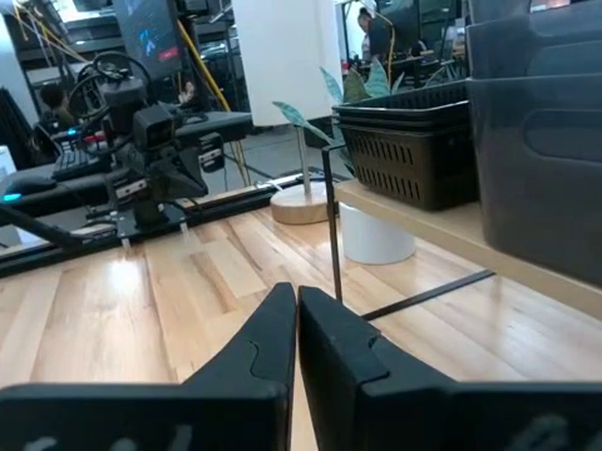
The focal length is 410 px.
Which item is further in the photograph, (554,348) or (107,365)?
(107,365)

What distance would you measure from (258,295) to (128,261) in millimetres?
283

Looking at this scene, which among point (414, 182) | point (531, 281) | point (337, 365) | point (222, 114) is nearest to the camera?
point (337, 365)

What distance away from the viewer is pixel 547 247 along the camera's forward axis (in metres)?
0.187

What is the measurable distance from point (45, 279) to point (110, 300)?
0.179 m

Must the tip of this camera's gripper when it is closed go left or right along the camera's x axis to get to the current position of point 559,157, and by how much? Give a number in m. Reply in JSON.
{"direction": "right", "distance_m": 0.100}

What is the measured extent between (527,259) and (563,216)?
3.2 centimetres

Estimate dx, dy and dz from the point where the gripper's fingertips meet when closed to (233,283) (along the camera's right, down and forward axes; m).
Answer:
(-0.090, 0.058, 0.429)

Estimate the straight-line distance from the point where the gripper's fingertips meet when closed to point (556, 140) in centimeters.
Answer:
12.4

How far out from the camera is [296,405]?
0.333 m

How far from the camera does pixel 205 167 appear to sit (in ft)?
2.003

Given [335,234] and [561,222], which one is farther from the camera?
[335,234]

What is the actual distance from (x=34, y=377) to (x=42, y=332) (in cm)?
9.8

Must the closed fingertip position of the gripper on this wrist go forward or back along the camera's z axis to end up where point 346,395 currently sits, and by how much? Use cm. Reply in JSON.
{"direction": "back", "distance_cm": 4.3}

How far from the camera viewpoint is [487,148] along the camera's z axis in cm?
19.6

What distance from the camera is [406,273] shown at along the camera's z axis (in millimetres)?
514

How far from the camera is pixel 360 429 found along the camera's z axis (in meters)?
0.062

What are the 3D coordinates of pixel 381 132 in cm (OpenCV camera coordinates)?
(5.2, -6.1, 27.5)

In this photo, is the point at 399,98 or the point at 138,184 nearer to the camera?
the point at 399,98

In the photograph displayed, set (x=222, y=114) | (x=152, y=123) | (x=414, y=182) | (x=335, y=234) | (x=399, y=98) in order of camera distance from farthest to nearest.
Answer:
(x=222, y=114), (x=152, y=123), (x=335, y=234), (x=399, y=98), (x=414, y=182)

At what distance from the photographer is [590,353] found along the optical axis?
358 millimetres

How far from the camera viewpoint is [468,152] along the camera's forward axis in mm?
257

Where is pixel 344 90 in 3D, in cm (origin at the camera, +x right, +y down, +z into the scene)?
(4.3, -13.9, 42.9)

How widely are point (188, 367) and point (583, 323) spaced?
36.9 cm

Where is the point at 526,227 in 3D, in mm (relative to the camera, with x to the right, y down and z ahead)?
(100, 1, 193)

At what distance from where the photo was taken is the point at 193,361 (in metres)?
0.395

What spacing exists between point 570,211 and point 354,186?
0.192m
